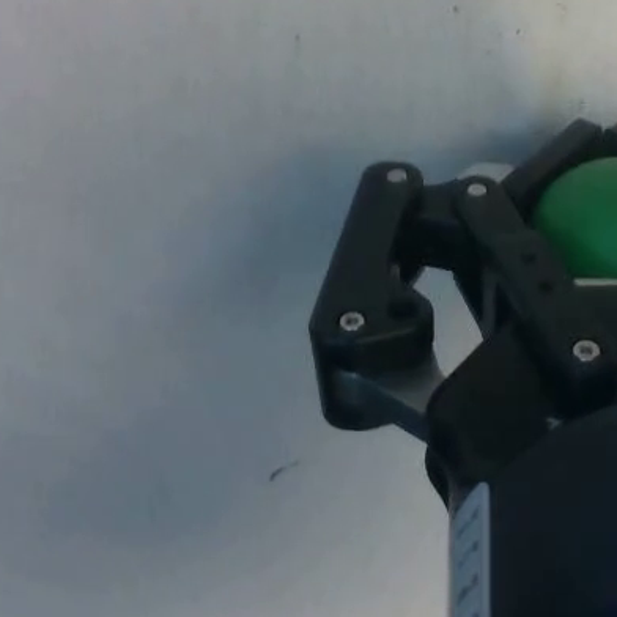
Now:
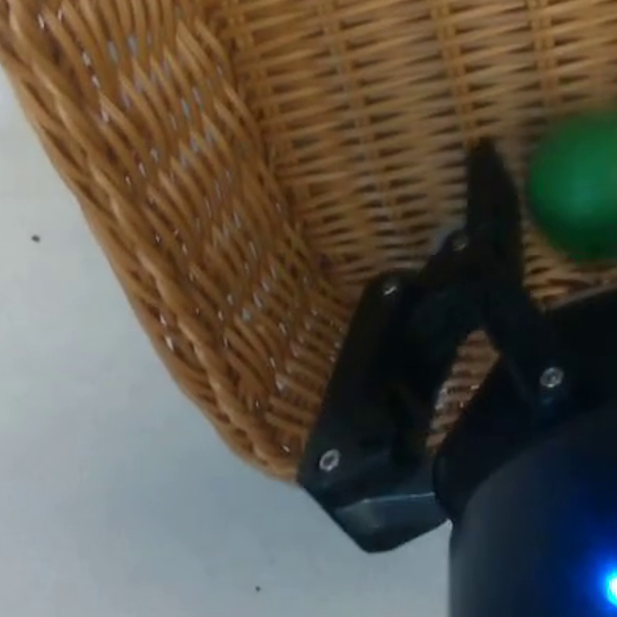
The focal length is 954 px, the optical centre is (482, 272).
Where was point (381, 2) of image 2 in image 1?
out of view
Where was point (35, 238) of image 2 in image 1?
out of view
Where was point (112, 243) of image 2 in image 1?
out of view
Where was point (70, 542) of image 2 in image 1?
out of view
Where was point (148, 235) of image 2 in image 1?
out of view
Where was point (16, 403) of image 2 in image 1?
out of view
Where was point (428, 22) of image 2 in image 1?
out of view
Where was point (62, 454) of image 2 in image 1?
out of view
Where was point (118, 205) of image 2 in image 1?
out of view
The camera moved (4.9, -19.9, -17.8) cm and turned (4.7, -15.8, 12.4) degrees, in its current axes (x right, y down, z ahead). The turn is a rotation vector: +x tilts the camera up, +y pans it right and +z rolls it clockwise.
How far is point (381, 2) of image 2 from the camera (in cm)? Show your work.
Match in image 1: out of view, so can't triangulate
Depth ≈ 25.2 cm
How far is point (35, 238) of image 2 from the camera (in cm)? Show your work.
Match in image 1: out of view, so can't triangulate
Depth ≈ 31.7 cm
